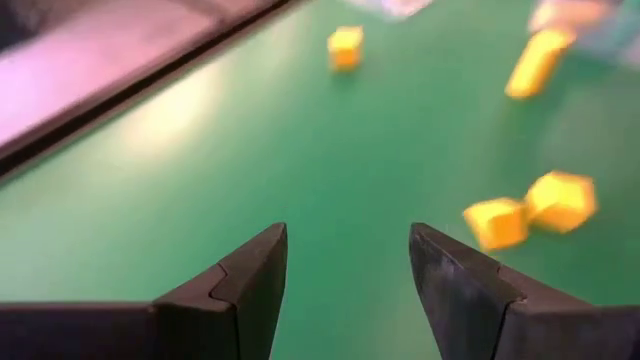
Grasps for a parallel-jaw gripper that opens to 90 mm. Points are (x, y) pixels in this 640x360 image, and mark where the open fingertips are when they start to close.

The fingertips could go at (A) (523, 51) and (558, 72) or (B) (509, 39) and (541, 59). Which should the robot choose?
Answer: A

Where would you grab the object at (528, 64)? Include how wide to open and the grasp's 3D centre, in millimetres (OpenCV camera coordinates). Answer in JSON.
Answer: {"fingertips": [[506, 56], [574, 68]], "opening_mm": 65, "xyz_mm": [226, -125, 333]}

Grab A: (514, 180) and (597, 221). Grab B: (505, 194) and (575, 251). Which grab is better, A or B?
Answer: A

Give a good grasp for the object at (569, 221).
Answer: [[519, 182], [591, 234]]

